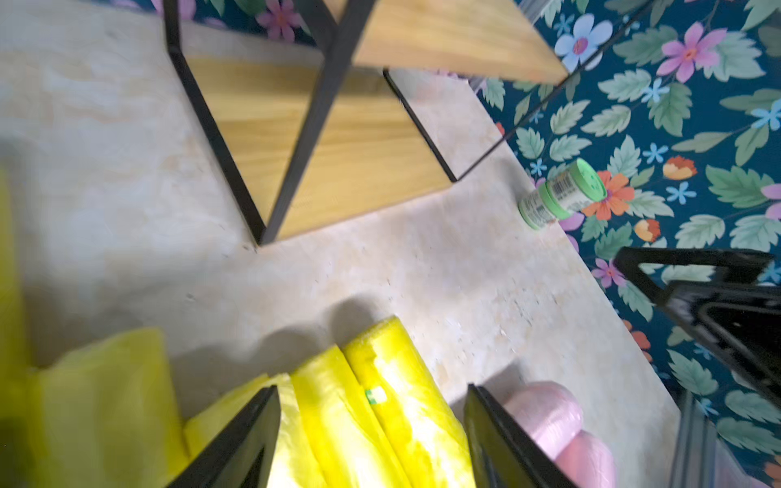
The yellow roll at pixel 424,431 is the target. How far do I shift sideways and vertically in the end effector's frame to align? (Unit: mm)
30 mm to the right and 87 mm down
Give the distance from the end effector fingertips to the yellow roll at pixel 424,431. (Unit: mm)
101 mm
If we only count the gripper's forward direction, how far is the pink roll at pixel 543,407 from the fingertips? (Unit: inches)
3.8 in
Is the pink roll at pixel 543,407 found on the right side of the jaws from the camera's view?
yes
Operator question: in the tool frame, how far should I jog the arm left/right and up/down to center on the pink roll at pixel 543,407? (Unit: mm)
152 mm to the right and 147 mm down
